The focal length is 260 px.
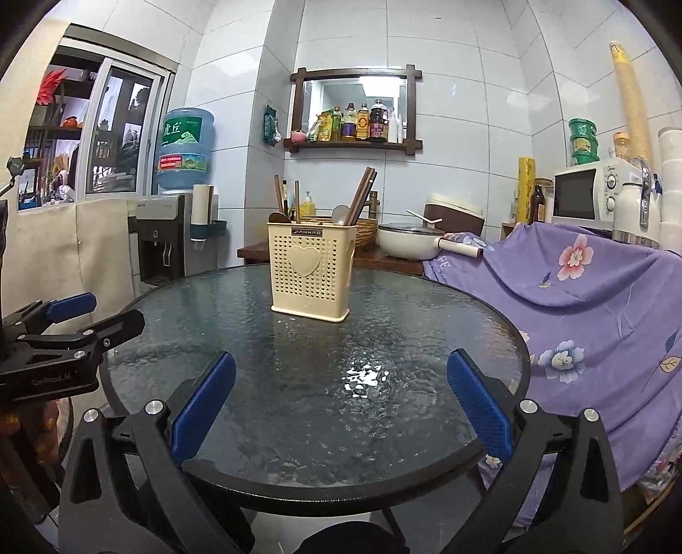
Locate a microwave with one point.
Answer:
(590, 194)

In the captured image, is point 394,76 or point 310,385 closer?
point 310,385

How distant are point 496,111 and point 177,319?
5.655 ft

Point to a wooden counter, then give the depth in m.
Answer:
(384, 256), 1.069 m

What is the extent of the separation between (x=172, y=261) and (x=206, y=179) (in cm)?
43.3

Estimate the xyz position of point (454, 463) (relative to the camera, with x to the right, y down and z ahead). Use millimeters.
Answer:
(90, 150, 154)

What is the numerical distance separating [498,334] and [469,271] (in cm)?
52.0

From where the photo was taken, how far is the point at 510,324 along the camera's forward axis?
423 millimetres

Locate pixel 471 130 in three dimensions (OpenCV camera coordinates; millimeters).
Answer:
(737, -811, 1176)

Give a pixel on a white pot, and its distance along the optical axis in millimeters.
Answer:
(405, 241), 969 millimeters

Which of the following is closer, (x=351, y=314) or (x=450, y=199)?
(x=351, y=314)

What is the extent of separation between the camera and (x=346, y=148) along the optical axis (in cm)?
135.8

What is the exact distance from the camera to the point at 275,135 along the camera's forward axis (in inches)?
45.96

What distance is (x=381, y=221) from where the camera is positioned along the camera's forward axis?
1.411 metres

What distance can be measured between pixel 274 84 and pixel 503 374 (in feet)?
5.125

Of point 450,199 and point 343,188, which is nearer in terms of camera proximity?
point 450,199

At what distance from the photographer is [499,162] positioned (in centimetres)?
118.2

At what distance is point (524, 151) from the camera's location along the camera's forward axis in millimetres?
1123

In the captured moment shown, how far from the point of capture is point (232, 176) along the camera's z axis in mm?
1108

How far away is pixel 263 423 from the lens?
20.1cm
